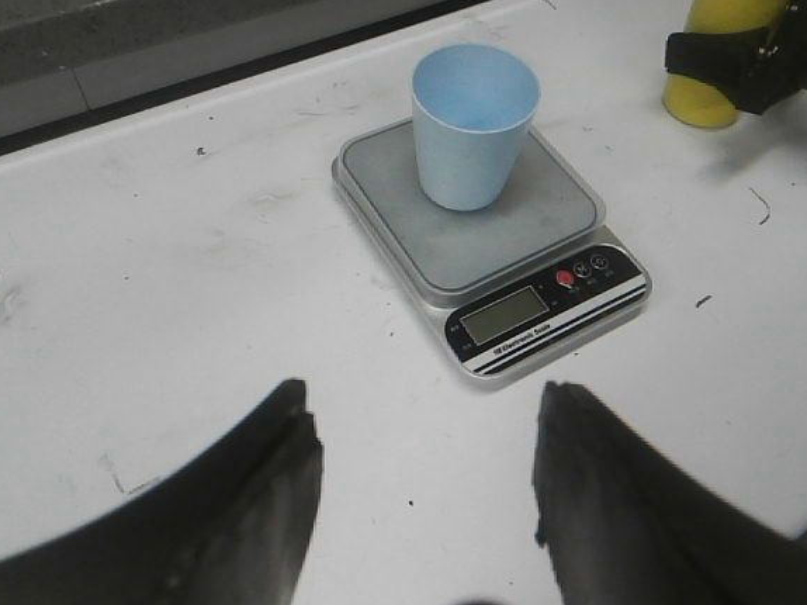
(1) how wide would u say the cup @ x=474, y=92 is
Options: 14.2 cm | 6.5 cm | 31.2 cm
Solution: 6.5 cm
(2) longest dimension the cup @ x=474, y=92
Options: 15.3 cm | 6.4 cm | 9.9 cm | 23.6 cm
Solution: 9.9 cm
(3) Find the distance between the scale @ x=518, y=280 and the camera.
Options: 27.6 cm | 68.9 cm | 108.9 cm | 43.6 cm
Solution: 43.6 cm
